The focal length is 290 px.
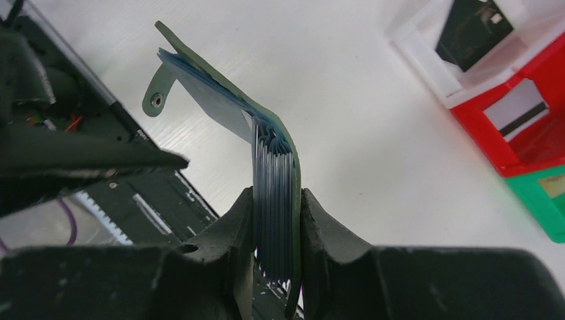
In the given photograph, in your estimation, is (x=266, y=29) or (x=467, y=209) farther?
(x=467, y=209)

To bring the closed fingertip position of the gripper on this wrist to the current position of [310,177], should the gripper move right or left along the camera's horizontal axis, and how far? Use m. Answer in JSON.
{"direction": "right", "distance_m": 0.042}

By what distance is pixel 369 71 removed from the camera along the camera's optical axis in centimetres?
38.3

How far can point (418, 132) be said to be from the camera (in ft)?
1.292

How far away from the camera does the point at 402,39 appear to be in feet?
1.144

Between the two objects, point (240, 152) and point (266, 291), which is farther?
point (266, 291)

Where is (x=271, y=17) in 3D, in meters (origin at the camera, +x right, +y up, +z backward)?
(-0.012, 0.186, -0.371)

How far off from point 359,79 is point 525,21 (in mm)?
226

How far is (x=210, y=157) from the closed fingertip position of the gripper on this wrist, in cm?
26.1

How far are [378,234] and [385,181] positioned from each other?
7.7 cm

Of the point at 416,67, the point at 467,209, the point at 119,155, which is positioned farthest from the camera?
the point at 467,209

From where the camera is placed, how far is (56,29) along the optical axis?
36.7 centimetres

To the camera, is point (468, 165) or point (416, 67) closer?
point (416, 67)

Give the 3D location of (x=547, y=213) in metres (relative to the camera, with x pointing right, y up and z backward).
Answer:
(0.354, -0.070, -0.380)

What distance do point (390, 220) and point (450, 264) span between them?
0.406 m

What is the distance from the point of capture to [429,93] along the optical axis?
1.273 feet

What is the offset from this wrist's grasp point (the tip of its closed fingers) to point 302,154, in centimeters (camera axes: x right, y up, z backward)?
(3.0, 2.6, -24.4)

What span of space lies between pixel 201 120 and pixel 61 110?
16.3 centimetres

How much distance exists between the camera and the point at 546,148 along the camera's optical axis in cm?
35.2

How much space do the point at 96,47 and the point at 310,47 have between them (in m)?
0.279

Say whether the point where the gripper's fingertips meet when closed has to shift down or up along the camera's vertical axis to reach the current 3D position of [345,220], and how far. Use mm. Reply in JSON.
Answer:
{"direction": "down", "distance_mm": 67}

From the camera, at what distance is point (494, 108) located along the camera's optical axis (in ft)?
1.276

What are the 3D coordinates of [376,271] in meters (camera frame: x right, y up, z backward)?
(0.013, -0.015, -0.038)

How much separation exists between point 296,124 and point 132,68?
22.8 centimetres

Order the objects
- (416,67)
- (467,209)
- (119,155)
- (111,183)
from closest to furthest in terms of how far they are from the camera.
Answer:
(119,155)
(416,67)
(111,183)
(467,209)

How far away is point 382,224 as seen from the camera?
409 millimetres

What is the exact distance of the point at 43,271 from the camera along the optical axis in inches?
1.28
